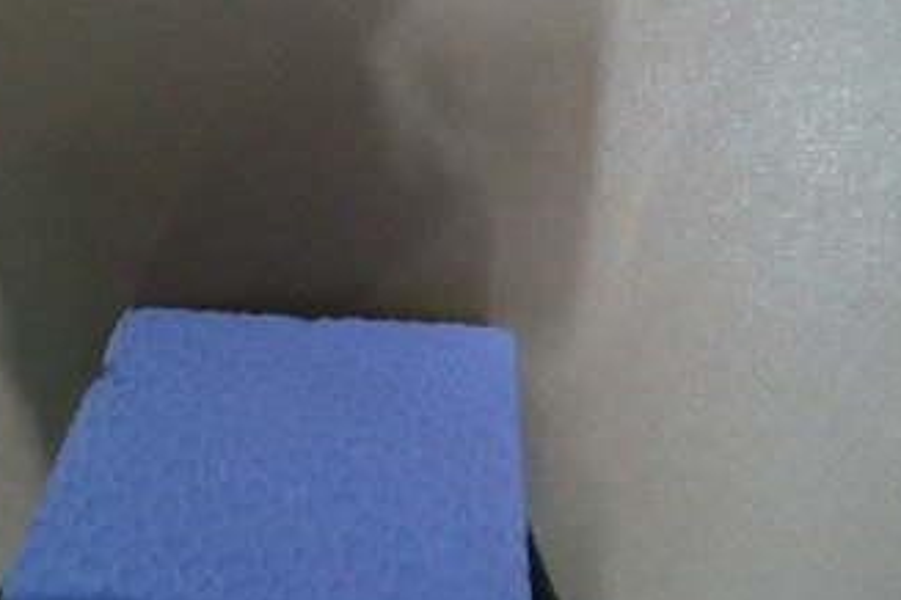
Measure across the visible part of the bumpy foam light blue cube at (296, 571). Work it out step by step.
Real size: about 5.5 cm
Edges: (12, 571), (524, 571)
Size in the image = 524 - 12 = 512 px
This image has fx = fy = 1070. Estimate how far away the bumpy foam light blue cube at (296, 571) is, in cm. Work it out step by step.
Distance = focal length * real size / size in the image = 1070 * 5.5 / 512 = 11.5 cm
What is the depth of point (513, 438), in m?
0.133
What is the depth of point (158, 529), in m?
0.117
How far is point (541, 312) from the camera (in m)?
0.163
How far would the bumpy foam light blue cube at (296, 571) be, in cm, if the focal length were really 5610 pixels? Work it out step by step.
Distance = focal length * real size / size in the image = 5610 * 5.5 / 512 = 60.3 cm
